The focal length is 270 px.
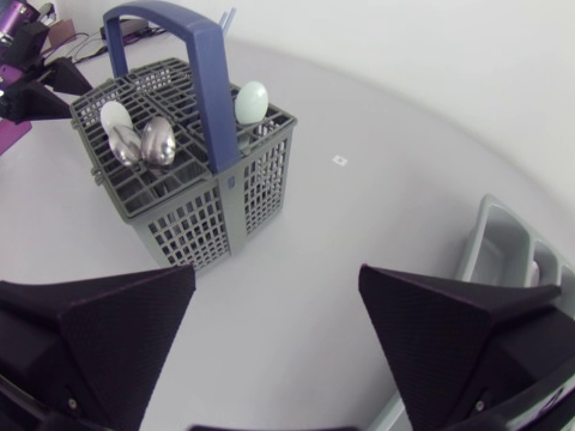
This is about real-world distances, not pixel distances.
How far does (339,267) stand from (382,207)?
10.1 centimetres

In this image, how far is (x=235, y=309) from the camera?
233mm

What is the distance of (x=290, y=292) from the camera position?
0.247m

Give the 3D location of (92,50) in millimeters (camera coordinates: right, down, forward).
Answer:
(-710, -593, 666)

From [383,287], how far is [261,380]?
168mm

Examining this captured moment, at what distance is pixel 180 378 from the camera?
0.189 m

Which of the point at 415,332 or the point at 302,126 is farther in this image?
the point at 302,126

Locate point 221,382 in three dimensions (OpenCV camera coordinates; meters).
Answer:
(-0.054, 0.141, 0.193)

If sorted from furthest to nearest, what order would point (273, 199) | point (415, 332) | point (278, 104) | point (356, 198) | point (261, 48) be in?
point (261, 48), point (278, 104), point (356, 198), point (273, 199), point (415, 332)

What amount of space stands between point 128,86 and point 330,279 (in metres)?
0.291

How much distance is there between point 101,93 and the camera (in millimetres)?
221

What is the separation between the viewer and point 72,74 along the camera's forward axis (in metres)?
0.247

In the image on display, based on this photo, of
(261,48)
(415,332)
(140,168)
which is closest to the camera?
(415,332)

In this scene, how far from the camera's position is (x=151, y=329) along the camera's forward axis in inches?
2.67

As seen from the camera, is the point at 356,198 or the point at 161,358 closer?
the point at 161,358

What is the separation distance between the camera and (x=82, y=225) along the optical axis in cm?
26.5

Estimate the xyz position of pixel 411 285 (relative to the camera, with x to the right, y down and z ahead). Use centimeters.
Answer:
(3.5, 2.0, 7.1)

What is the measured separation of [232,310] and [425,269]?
0.675 feet

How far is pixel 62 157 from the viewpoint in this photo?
33.1 cm

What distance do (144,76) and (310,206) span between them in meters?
0.243

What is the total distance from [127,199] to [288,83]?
43.2 cm

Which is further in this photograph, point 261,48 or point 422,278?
point 261,48

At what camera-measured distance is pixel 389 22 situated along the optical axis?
403mm
